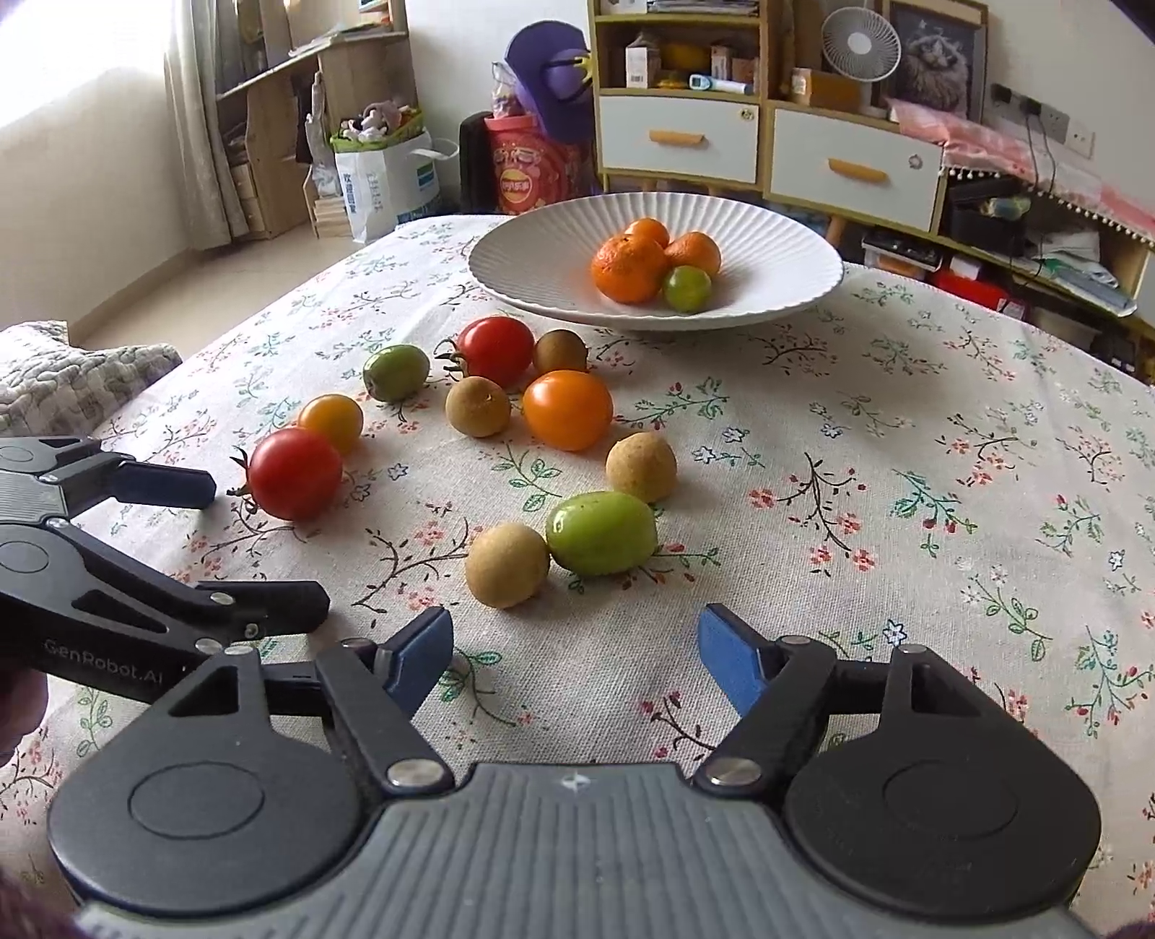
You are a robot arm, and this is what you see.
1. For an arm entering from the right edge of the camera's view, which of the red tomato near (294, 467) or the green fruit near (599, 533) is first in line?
the green fruit
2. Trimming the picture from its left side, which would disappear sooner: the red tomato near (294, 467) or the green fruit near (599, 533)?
the red tomato
